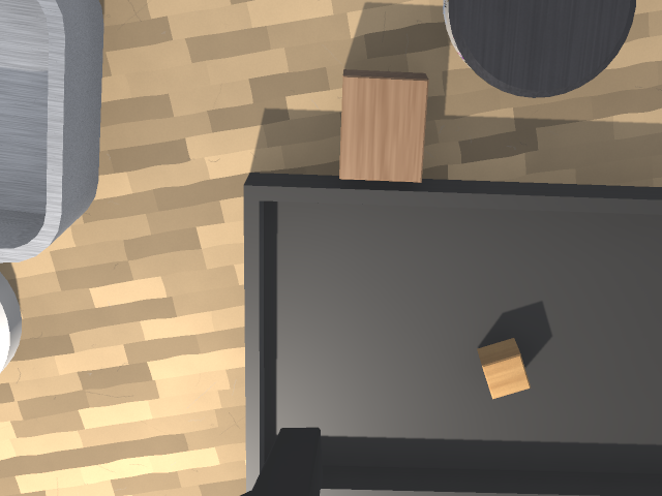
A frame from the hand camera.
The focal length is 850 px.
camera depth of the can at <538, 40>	37.9 centimeters
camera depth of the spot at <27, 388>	48.4 centimeters
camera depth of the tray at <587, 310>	45.6 centimeters
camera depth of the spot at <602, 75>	41.7 centimeters
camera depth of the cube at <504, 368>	44.5 centimeters
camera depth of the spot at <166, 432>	49.1 centimeters
